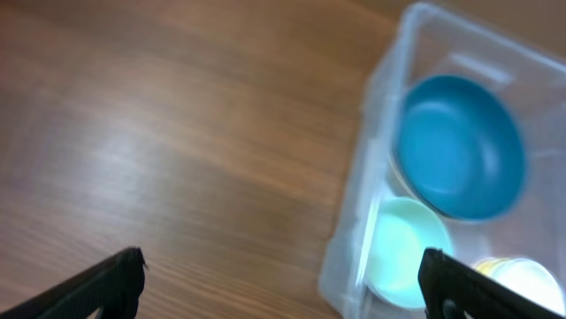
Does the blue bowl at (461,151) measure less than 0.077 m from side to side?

no

